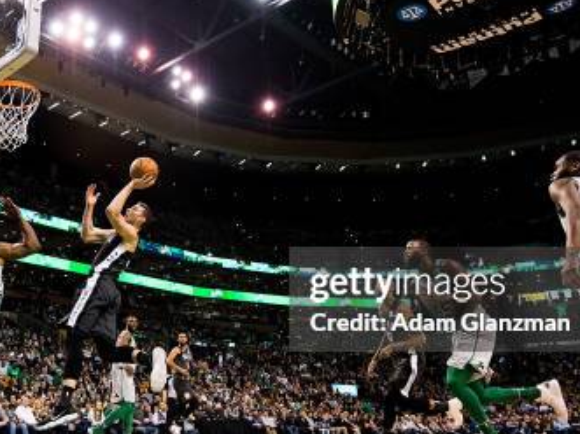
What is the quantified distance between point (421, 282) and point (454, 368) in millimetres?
973

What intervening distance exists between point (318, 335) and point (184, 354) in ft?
60.5

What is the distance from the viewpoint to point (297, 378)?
96.4 ft

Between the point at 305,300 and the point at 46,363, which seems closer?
the point at 46,363

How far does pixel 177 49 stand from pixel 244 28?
2829mm

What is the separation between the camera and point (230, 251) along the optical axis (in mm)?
33718

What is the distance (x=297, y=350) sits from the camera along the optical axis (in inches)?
1332

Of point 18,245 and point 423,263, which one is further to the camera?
point 423,263

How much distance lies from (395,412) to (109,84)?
63.9ft

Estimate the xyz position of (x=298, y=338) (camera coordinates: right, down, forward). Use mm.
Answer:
(362, 6342, 35960)

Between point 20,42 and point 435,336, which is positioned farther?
point 435,336

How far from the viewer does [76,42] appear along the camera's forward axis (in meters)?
20.6

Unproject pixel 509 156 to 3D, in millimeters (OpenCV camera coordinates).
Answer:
(9683, -2768, 31762)

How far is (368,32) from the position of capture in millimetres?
11097

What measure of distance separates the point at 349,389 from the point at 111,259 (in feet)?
83.4

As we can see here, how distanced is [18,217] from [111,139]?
23.2 meters

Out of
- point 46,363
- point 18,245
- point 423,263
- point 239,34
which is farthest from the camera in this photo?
point 239,34

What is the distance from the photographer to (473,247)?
34.8m

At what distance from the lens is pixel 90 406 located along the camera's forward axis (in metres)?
14.5

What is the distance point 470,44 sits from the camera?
1119cm

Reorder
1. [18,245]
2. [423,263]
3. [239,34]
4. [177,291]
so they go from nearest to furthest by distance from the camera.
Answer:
1. [18,245]
2. [423,263]
3. [239,34]
4. [177,291]

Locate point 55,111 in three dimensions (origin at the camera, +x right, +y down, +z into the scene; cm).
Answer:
(-842, -380, 2308)

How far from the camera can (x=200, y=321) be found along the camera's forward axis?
3410cm
